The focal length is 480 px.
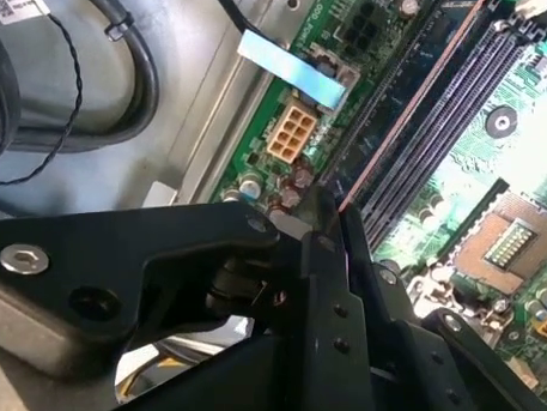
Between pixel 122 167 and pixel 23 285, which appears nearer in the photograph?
pixel 23 285

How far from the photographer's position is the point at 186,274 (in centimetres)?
9.5

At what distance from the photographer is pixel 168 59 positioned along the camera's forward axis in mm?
175

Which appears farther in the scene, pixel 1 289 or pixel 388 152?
pixel 388 152

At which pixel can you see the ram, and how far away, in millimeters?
(406, 101), 157 millimeters

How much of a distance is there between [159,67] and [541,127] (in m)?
0.142

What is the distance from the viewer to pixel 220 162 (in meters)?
0.185

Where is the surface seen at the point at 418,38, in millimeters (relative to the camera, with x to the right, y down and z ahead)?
(47, -54, 152)

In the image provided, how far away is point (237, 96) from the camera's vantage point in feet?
0.582

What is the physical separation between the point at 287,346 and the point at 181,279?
2.5 centimetres

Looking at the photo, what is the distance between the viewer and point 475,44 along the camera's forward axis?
0.152 metres

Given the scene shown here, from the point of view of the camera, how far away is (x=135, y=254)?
3.29 inches

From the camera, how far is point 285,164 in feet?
0.569

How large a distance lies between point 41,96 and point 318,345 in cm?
15.2

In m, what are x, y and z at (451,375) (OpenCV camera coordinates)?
(0.034, 0.032, 0.085)

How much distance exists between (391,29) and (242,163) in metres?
0.069

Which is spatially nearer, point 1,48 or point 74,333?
point 74,333

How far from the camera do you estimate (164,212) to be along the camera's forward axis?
0.099 metres
